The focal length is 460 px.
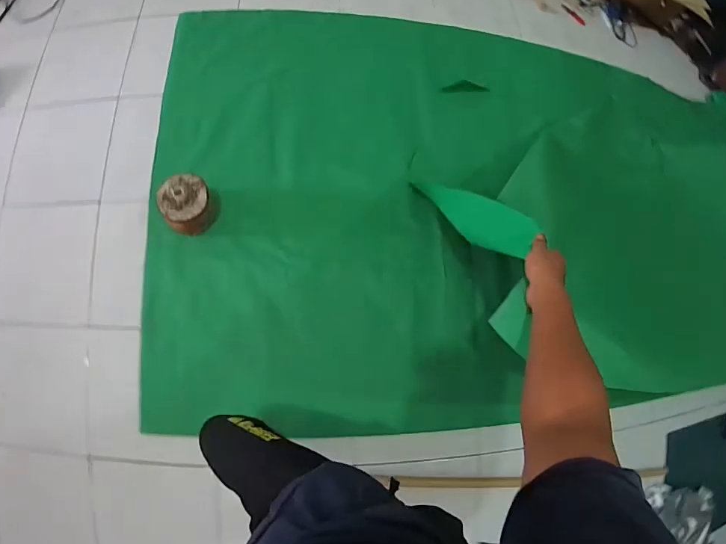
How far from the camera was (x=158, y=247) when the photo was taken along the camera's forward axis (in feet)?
4.136

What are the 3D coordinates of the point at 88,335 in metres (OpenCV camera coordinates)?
(-0.808, 0.188, 1.175)

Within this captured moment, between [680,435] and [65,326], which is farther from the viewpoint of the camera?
[680,435]

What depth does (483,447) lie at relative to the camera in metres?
1.291

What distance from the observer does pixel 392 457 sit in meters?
1.177

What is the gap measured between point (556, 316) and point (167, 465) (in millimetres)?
1087

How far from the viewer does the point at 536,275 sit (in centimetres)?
57.3

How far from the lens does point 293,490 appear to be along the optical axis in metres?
0.517

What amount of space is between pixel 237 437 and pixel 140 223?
2.831 ft

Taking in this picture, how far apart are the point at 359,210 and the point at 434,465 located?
766mm

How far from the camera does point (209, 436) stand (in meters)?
0.736

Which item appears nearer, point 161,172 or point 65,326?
point 65,326

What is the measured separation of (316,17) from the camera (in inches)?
61.28

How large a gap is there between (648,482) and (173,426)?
1.709m

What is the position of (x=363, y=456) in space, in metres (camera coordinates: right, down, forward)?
(0.009, 0.501, 1.181)

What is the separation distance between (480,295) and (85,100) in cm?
150.7

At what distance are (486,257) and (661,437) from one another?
3.332 feet

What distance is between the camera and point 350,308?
1.297m

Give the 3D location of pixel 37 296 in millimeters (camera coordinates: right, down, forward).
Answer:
(-998, 73, 1158)

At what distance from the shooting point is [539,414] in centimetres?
38.4
